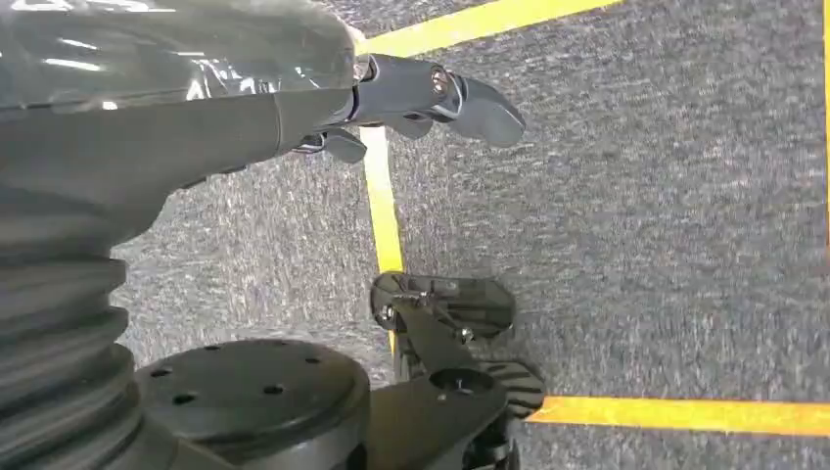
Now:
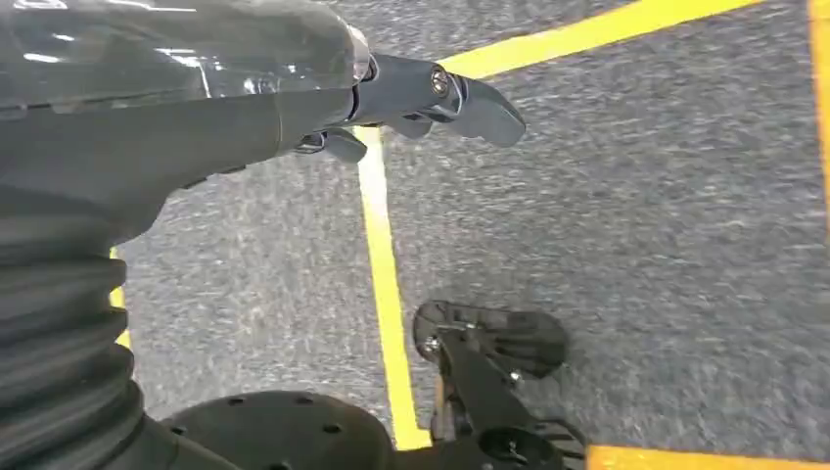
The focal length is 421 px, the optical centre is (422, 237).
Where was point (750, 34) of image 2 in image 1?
out of view
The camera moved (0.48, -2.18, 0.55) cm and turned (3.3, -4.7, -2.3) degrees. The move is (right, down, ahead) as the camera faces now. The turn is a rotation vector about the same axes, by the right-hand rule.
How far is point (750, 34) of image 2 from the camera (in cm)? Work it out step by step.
Match in image 1: out of view, so can't triangulate
Depth ≈ 14.3 cm
